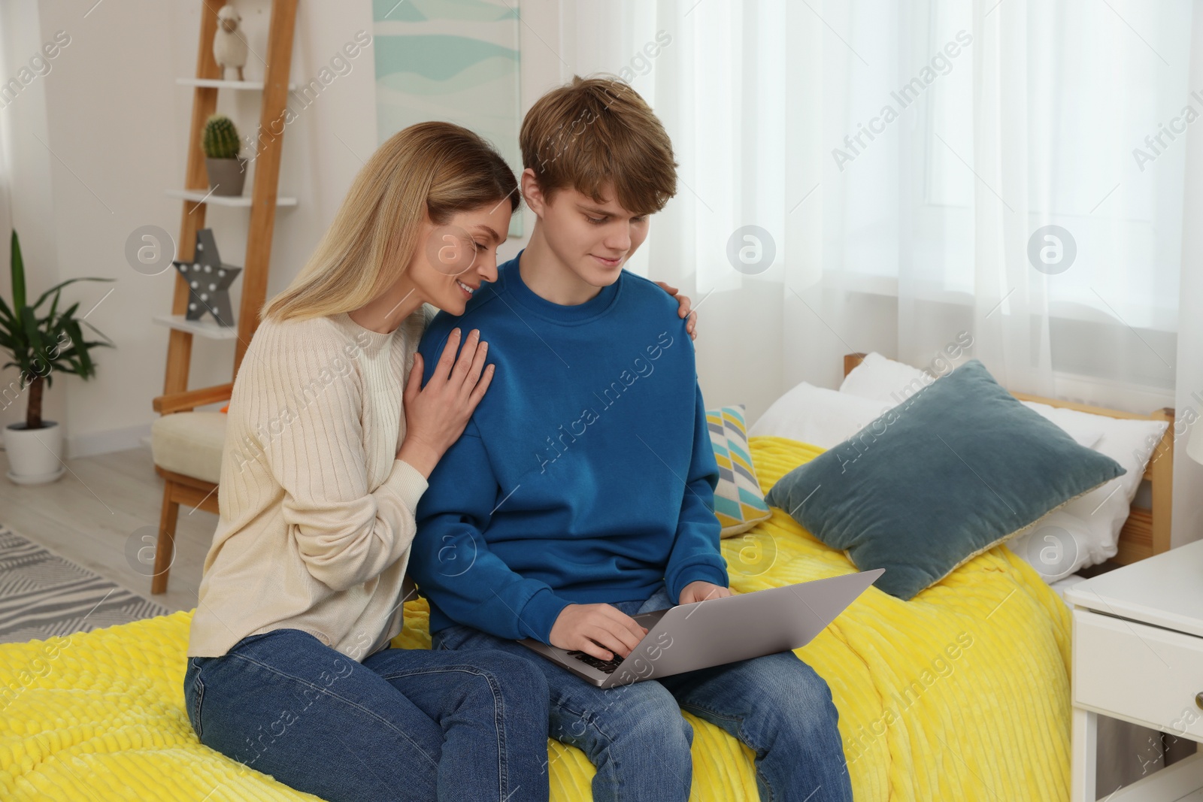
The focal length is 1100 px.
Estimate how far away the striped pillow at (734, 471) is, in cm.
192.5
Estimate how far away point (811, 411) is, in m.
2.109
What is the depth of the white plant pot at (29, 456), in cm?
384.0
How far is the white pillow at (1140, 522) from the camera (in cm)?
179.4
